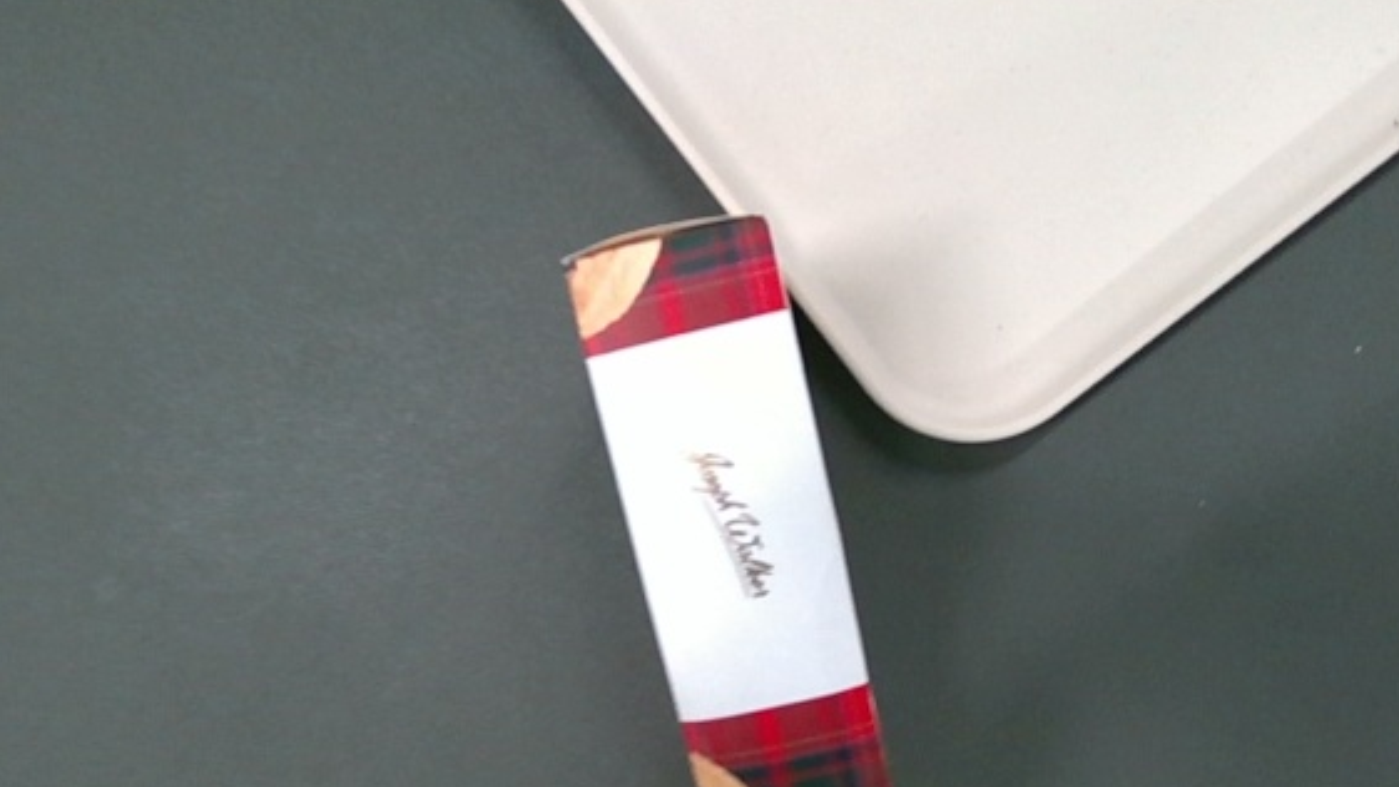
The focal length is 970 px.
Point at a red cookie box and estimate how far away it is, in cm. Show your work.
Position in the image: (733, 648)
Edges: (674, 695), (862, 649)
Apparent size = √((862 - 674)² + (695 - 649)²) = 194 px
Actual size ≈ 3.7 cm
Distance = focal length · actual size / apparent size = 970 · 3.7 / 194 = 18.5 cm
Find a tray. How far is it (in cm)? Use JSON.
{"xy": [1089, 150], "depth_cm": 24.7}
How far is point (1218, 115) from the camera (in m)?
0.244
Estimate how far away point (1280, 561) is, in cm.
25.8
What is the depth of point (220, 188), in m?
0.253
